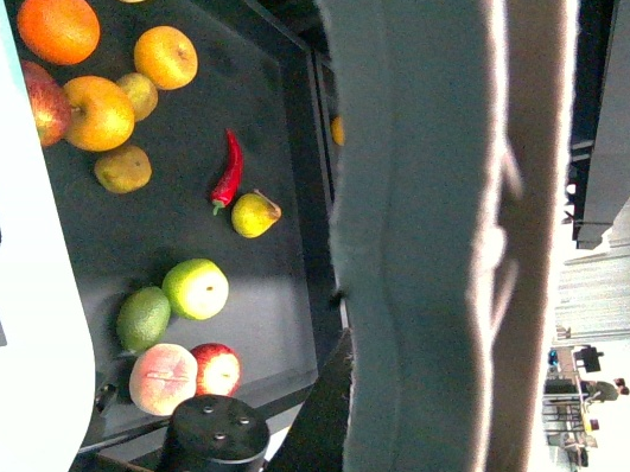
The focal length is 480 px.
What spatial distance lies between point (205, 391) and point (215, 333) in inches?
4.61

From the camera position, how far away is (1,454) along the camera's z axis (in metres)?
0.18

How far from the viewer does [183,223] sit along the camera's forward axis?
0.67m

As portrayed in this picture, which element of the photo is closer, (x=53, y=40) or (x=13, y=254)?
(x=13, y=254)

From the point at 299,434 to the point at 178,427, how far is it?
0.727 ft

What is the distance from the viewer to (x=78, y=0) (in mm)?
508

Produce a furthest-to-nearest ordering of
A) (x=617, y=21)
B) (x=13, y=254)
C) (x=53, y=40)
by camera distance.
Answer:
(x=53, y=40), (x=617, y=21), (x=13, y=254)

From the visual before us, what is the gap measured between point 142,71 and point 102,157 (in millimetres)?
146

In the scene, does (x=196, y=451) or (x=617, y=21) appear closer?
(x=196, y=451)

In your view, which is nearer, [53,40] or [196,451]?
[196,451]

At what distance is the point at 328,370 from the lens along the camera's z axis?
0.267ft

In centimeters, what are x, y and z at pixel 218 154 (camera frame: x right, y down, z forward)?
(-15.4, -13.1, 76.9)

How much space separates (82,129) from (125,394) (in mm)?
298

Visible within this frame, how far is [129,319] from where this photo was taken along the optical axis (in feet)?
1.76

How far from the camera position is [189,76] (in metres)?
0.65

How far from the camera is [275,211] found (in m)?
0.77

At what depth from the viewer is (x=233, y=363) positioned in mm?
622

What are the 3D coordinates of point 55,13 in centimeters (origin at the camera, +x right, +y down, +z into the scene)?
(-26.3, -22.5, 48.6)

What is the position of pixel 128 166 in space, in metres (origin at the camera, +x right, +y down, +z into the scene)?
(-0.214, -0.080, 0.551)

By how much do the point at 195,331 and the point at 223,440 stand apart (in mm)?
414

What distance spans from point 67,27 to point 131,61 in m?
0.14

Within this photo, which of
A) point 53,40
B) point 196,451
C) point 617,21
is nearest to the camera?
point 196,451

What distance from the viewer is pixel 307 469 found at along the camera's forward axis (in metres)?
0.06
